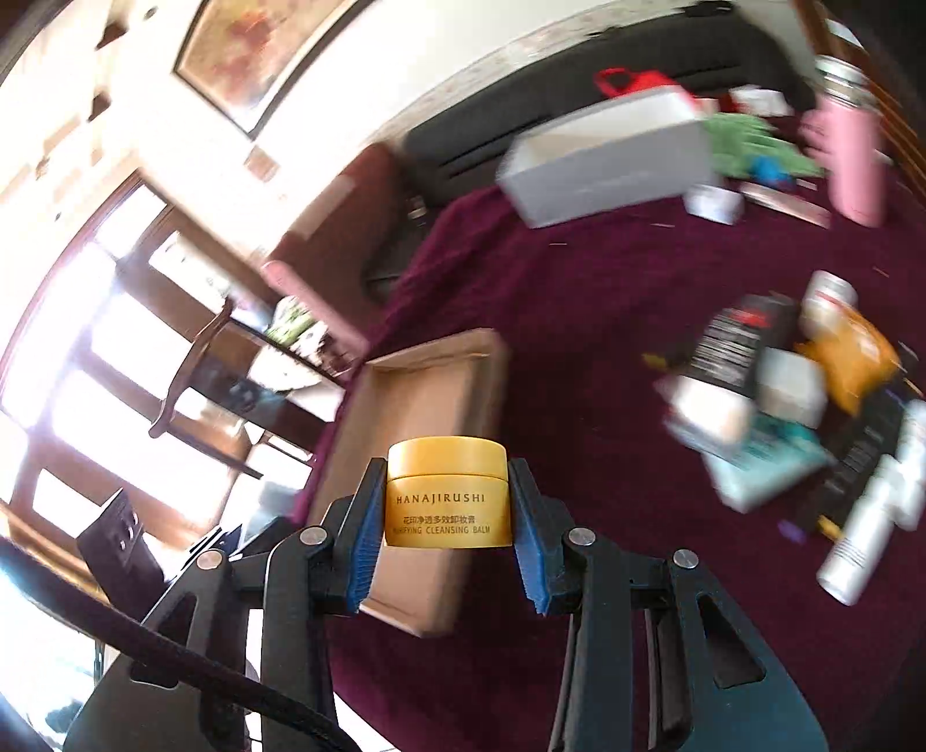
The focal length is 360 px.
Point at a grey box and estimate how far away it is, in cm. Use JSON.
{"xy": [638, 147], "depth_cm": 30.1}
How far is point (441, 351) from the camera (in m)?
0.42
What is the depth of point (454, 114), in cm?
124.9
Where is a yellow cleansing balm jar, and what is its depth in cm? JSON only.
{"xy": [445, 484], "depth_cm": 8.9}
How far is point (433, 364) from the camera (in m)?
0.45
